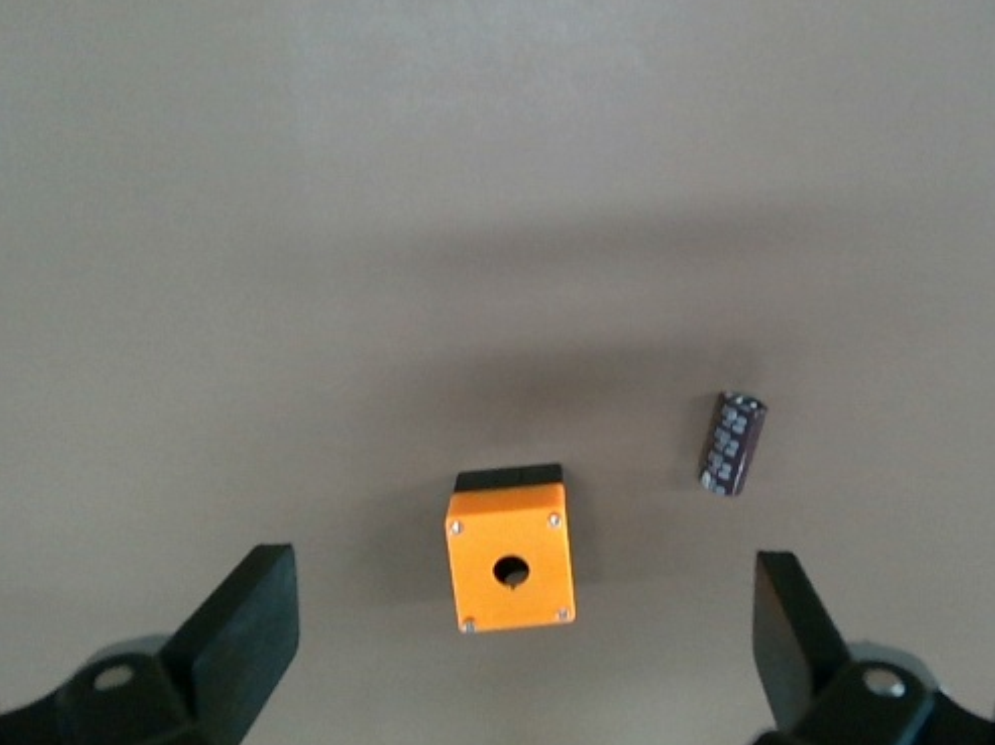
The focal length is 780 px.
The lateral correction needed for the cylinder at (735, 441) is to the right.
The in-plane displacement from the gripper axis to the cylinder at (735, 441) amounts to 11cm to the right and 8cm down.
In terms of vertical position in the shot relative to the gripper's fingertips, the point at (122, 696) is further down.
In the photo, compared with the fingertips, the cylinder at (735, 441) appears higher.
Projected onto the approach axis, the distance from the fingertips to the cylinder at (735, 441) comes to 33cm.
